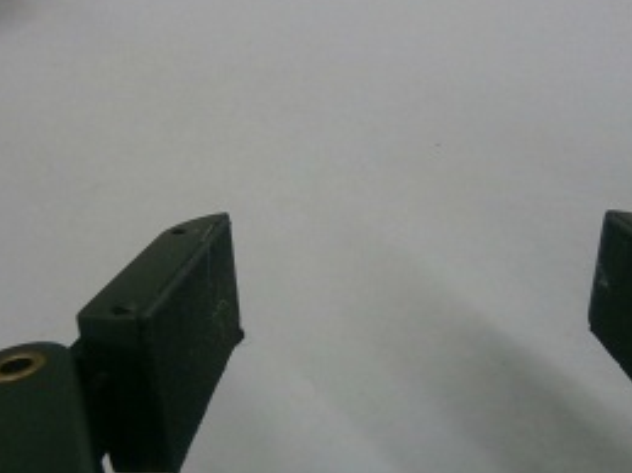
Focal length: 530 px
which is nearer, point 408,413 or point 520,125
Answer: Point 408,413.
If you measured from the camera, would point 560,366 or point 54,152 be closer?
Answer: Point 560,366.
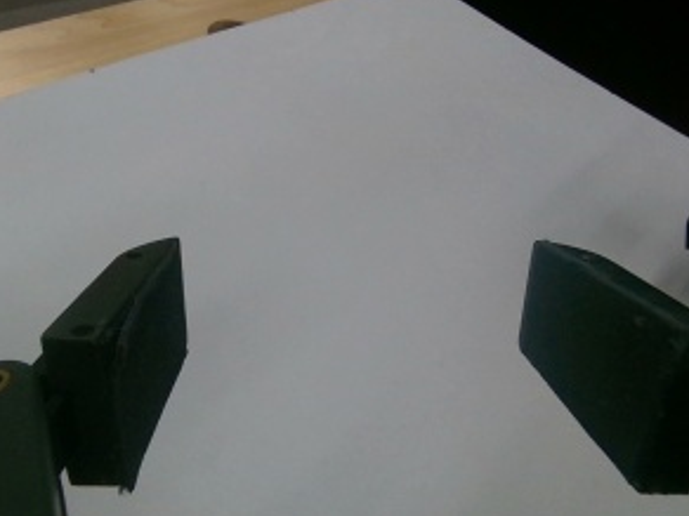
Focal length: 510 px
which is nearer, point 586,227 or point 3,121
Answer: Point 3,121.
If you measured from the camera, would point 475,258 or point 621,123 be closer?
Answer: Point 475,258.
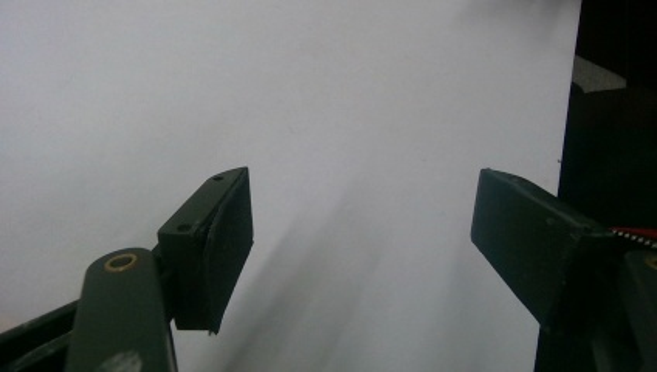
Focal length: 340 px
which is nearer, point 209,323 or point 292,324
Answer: Point 209,323.
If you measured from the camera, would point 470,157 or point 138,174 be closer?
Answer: Point 138,174.
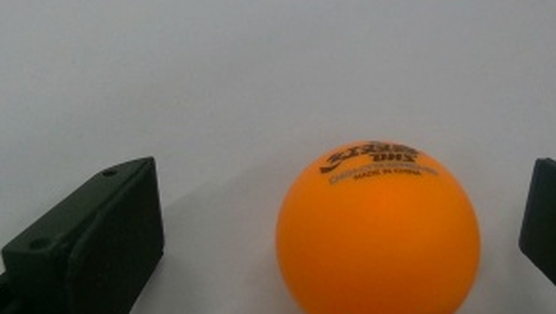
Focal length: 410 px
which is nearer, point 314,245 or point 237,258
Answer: Point 314,245.
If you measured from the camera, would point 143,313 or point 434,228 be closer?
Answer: Point 434,228.
